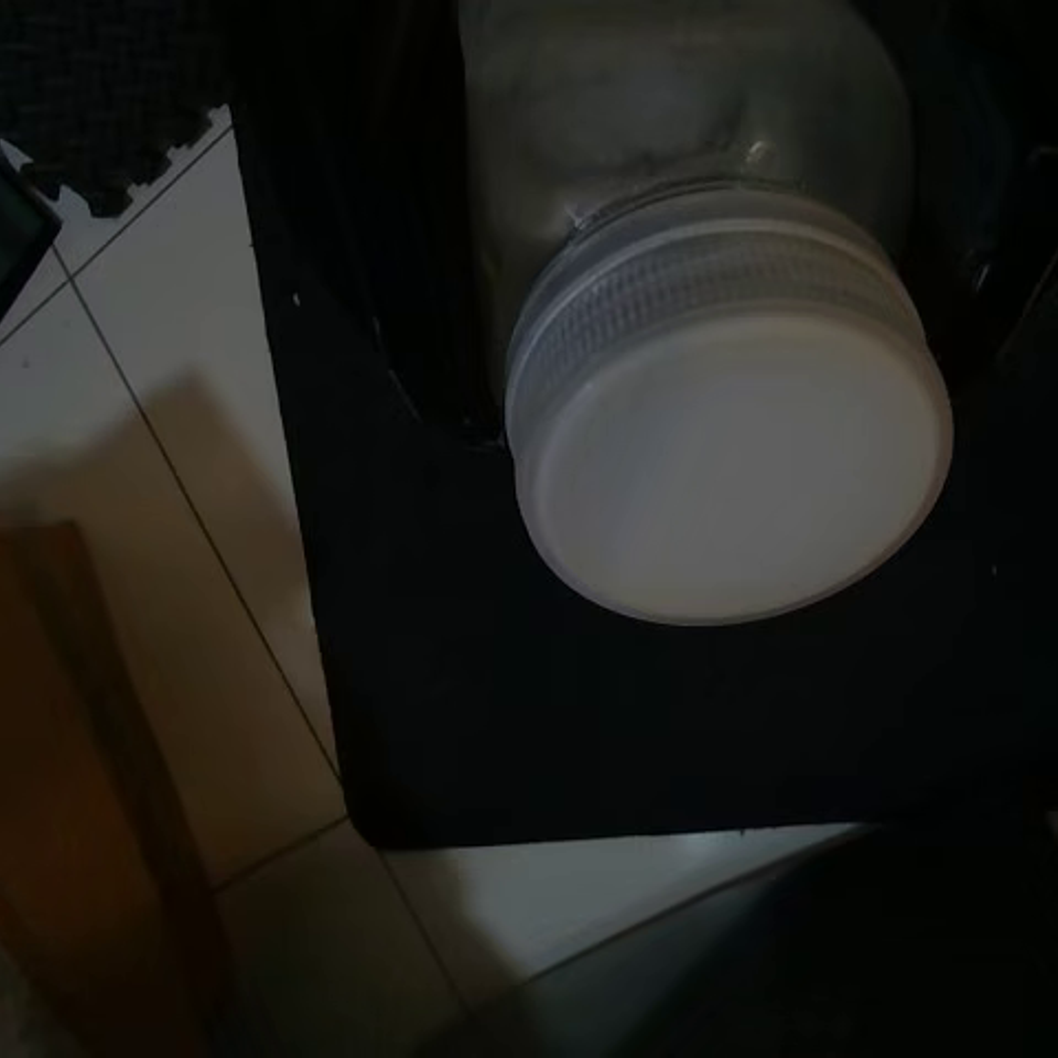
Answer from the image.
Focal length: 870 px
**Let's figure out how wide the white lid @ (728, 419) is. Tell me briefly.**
Close to 1.2 in.

